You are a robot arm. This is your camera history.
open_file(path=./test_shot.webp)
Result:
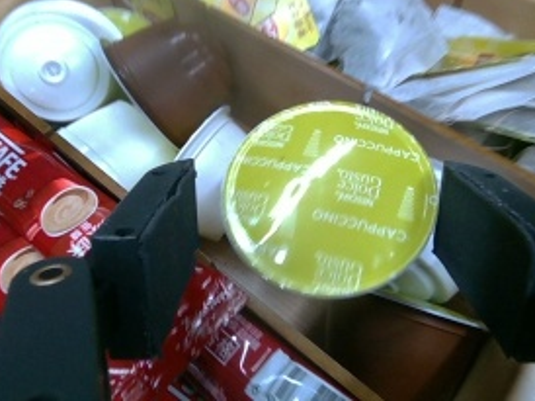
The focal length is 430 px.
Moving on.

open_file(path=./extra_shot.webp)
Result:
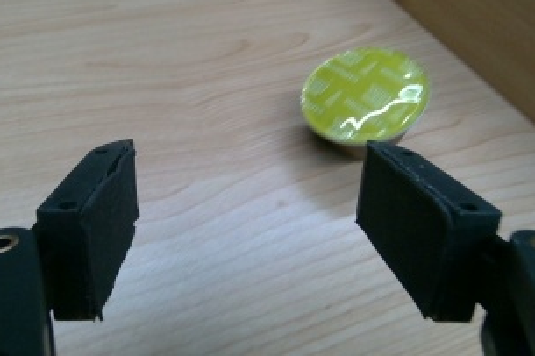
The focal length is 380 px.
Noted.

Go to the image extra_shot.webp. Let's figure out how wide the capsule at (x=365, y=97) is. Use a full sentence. Side to side, the width of the capsule at (x=365, y=97) is about 0.05 m.
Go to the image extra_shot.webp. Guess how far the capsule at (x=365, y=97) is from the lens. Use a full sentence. The distance between the lens and the capsule at (x=365, y=97) is 0.17 m.
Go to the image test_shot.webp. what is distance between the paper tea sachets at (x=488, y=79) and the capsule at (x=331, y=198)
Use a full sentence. Between the paper tea sachets at (x=488, y=79) and the capsule at (x=331, y=198), the distance is 0.07 m.
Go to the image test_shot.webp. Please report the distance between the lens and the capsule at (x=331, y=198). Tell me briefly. The camera depth at the capsule at (x=331, y=198) is 0.10 m.
